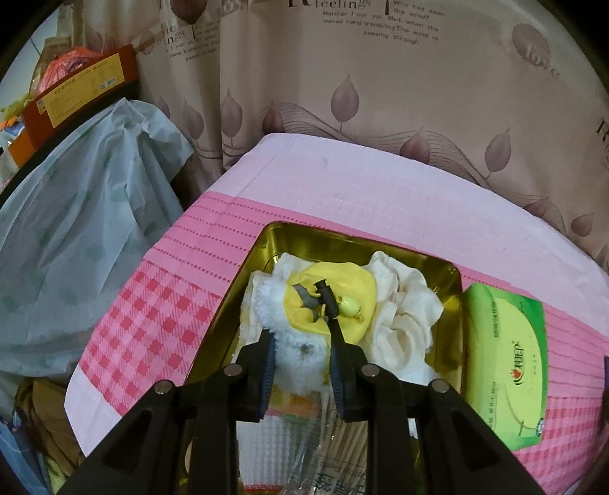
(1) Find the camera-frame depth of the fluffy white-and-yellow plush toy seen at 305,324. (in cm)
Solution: 10
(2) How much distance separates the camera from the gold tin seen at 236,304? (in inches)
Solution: 7
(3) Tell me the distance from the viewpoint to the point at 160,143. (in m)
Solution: 0.53
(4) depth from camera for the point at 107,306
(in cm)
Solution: 49
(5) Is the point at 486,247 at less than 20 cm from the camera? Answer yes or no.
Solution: no
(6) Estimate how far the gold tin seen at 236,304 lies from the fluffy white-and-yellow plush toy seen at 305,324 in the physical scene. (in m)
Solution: 0.09
